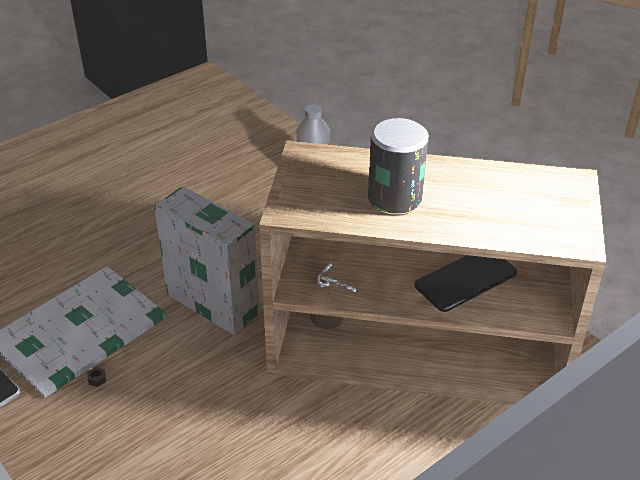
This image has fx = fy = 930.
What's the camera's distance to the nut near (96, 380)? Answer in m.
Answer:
about 1.40m
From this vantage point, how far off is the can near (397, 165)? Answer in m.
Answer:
about 1.19m
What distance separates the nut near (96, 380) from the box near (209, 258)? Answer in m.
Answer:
about 0.25m
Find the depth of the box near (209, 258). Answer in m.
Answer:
about 1.41m
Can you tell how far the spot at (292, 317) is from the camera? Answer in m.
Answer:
about 1.50m
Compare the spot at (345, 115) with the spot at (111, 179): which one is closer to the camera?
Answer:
the spot at (111, 179)
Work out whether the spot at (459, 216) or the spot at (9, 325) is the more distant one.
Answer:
the spot at (9, 325)
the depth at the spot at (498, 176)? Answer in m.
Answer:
about 1.31m
